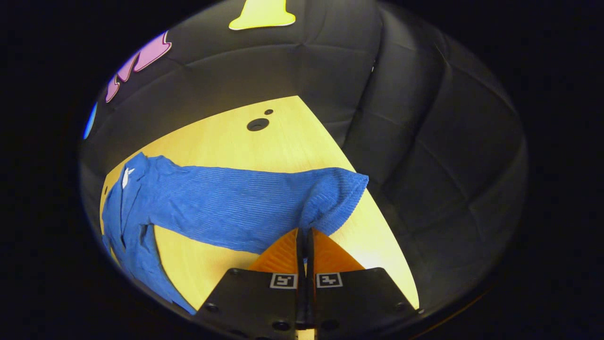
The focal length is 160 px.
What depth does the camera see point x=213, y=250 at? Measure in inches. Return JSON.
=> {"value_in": 6.0}
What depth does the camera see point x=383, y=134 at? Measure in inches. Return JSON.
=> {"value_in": 21.3}
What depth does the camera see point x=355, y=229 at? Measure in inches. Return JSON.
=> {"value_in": 6.9}
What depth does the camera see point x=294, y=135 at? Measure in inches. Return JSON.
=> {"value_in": 12.0}
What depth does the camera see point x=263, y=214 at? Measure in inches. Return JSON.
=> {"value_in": 7.6}
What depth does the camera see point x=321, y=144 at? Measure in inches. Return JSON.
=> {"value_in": 11.2}
